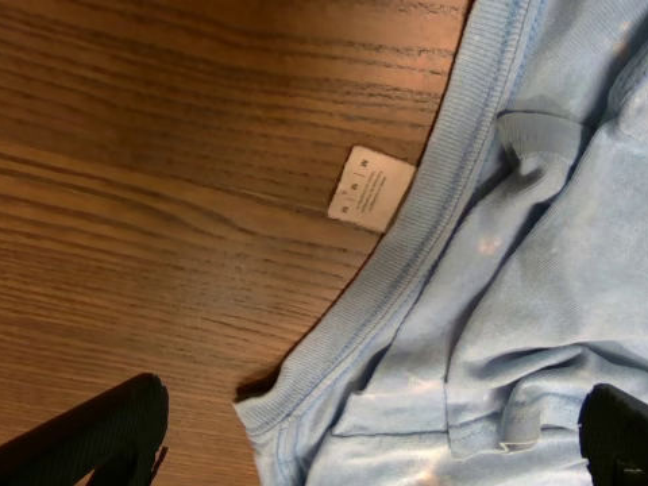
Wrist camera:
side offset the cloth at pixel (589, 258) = right by 8.1 centimeters
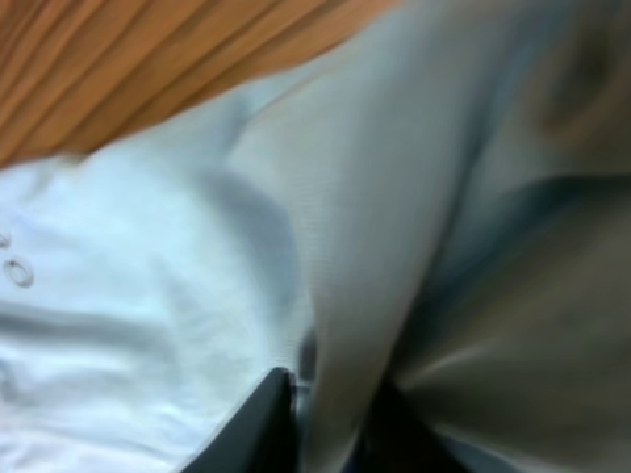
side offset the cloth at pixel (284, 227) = left by 1.1 centimeters
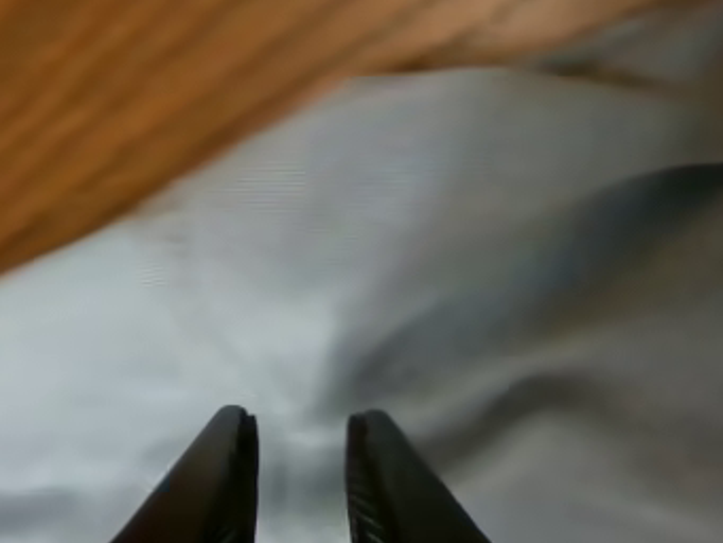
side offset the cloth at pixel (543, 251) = right by 4.4 centimeters
